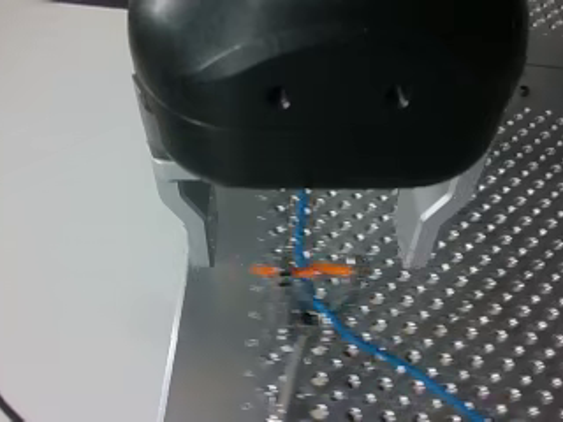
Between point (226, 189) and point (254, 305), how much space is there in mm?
102

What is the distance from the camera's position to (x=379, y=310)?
0.361 meters

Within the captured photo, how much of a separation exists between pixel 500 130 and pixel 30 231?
399 mm

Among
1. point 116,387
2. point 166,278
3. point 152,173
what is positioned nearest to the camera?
point 116,387

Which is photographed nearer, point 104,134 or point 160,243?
point 160,243

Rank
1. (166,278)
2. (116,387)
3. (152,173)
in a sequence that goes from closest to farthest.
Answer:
1. (116,387)
2. (166,278)
3. (152,173)

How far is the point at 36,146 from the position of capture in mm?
453

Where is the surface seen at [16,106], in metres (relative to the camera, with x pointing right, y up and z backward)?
(-0.239, 0.094, -0.482)

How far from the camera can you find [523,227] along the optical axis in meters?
0.415

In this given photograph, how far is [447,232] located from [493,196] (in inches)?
2.33

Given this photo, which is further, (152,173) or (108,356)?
(152,173)

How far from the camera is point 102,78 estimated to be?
0.515m

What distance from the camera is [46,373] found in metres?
0.326

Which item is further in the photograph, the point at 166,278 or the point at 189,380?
the point at 166,278

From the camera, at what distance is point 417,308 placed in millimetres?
365

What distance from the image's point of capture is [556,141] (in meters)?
0.478

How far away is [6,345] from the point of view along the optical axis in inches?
13.20

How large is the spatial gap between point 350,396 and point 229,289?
0.105m

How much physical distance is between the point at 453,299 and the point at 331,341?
0.306ft

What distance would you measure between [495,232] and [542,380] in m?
0.115

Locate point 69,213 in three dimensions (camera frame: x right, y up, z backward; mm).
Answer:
(-163, -2, -408)

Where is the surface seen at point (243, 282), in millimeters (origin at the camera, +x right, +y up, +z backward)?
(-26, -49, -367)

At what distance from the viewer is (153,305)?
35.9cm
